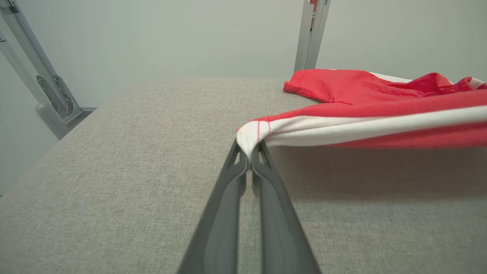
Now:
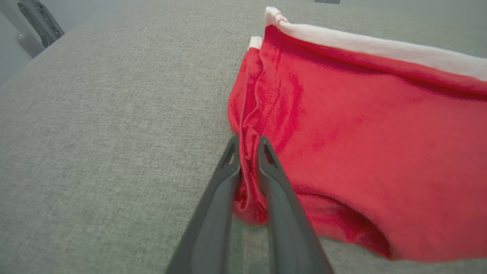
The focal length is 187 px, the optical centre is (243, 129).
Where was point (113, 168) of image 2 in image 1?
[158, 227]
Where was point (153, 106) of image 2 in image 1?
[182, 175]
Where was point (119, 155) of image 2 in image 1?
[161, 216]
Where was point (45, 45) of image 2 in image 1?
[57, 111]
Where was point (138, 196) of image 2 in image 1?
[179, 248]
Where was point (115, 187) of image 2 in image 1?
[161, 242]
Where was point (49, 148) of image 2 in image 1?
[102, 213]
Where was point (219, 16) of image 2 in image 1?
[223, 97]
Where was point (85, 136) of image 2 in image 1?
[131, 202]
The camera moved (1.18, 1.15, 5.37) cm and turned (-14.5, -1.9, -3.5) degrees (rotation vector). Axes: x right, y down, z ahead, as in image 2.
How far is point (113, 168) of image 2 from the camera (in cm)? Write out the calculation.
Match in image 1: (158, 227)
Lens distortion: small
With the camera's turn undone = (158, 227) rotated by (14.5, 1.9, 3.5) degrees = (169, 167)
Disparity in x = 169 - 113 = 56 px
Pixels from centre = 169 - 243 = -74 px
Depth = (focal length * move right - pixels from centre * move ahead) / disparity = (187 * 1.18 - (-74) * 5.37) / 56 = (220.66 - (-397.38)) / 56 = 618.04 / 56 = 11.0 cm
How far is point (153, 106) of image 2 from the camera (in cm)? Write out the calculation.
Match in image 1: (182, 175)
Lens distortion: small
With the camera's turn undone = (182, 175) rotated by (14.5, 1.9, 3.5) degrees = (189, 123)
Disparity in x = 189 - 153 = 36 px
Pixels from centre = 189 - 243 = -54 px
Depth = (focal length * move right - pixels from centre * move ahead) / disparity = (187 * 1.18 - (-54) * 5.37) / 36 = (220.66 - (-289.98)) / 36 = 510.64 / 36 = 14.2 cm
